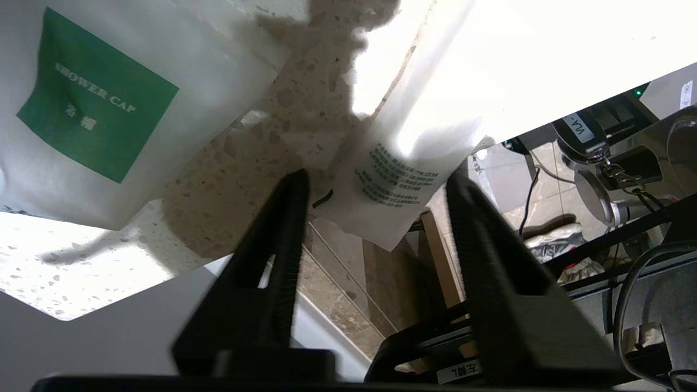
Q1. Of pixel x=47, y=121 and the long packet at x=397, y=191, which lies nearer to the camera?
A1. pixel x=47, y=121

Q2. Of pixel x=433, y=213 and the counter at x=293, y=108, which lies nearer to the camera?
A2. the counter at x=293, y=108

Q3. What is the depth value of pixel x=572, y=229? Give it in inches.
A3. roughly 51.1 in

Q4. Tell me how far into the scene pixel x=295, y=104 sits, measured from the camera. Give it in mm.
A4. roughly 112 mm

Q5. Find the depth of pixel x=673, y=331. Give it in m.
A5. roughly 0.222 m

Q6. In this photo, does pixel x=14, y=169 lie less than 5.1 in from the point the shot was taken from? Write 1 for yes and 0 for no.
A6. 1

